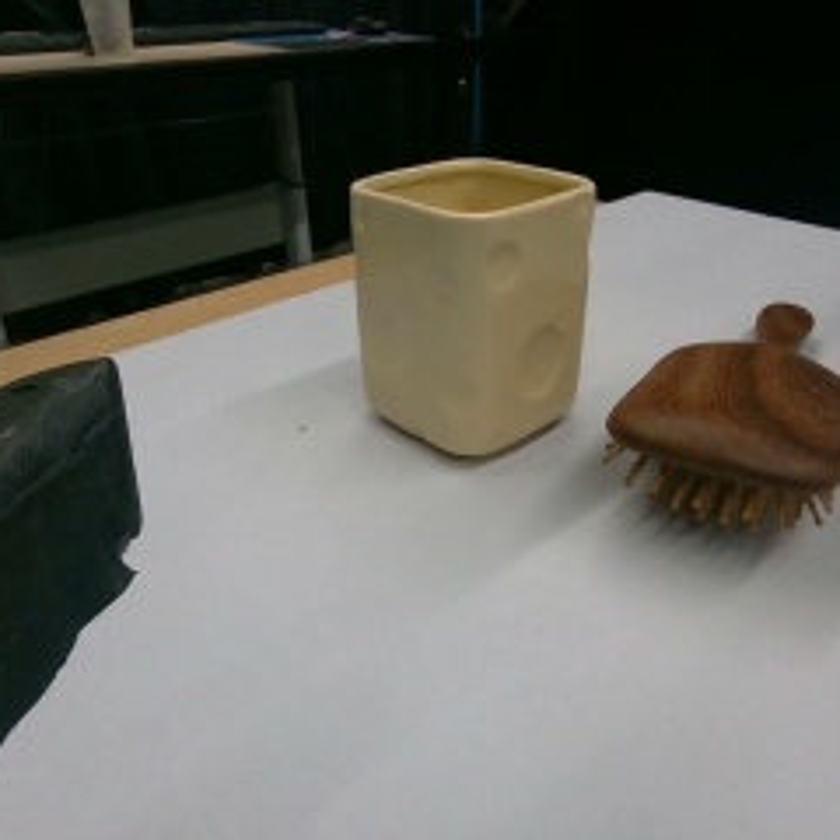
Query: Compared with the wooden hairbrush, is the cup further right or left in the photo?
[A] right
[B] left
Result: [B] left
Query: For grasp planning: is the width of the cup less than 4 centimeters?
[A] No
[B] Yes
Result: [A] No
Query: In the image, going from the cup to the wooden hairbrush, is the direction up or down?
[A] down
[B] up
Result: [A] down
